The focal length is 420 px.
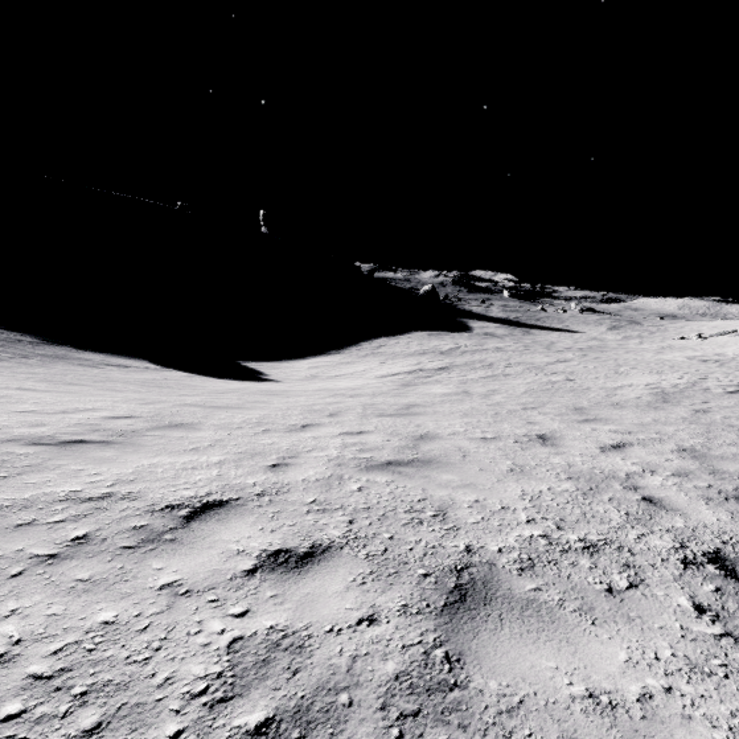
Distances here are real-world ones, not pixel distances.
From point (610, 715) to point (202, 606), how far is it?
2.04 m

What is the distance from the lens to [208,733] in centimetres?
166

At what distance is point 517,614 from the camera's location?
2527 mm

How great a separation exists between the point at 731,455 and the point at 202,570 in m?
7.67

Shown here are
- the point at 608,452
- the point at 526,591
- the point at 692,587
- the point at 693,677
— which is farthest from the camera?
the point at 608,452

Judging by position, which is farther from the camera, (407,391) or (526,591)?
(407,391)

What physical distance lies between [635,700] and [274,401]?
10.6 m

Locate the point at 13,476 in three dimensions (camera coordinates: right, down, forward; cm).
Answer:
(-344, 104, 411)

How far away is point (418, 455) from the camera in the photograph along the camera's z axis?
18.6 feet

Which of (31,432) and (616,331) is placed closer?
(31,432)

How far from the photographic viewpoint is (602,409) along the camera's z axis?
10.6m

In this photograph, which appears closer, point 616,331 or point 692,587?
point 692,587

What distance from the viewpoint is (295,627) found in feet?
7.45

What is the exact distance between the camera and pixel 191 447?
5697 millimetres

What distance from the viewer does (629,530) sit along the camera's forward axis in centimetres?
381

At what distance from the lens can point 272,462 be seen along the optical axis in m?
5.06

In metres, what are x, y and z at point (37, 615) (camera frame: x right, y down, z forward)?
(-1.71, 1.26, 2.21)

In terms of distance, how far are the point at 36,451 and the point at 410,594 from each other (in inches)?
187

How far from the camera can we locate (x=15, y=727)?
1.62 metres

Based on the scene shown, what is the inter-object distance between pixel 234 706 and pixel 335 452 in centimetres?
385

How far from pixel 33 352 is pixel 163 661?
23129 millimetres

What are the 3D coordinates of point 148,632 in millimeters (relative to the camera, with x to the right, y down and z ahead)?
(-1103, 1314, 2151)

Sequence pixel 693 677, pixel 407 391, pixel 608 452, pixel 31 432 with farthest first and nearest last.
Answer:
pixel 407 391
pixel 608 452
pixel 31 432
pixel 693 677
